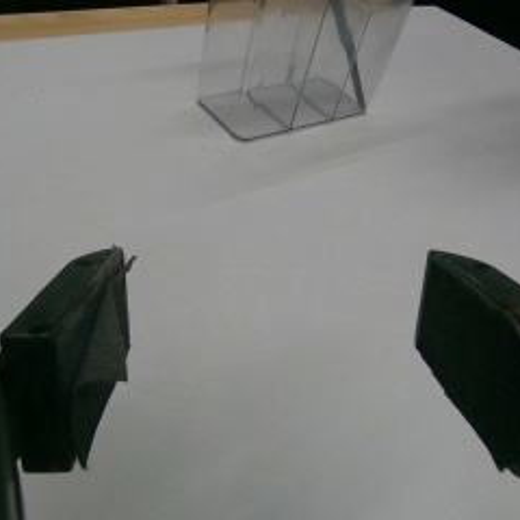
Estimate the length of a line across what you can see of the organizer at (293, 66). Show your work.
Actual span ≈ 13.2 cm
Opposite edges: (200, 70), (382, 70)
Span in pixels = 382 − 200 = 182 px
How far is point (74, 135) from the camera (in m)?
0.288
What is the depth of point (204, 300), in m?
0.218
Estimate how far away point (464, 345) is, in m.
0.083
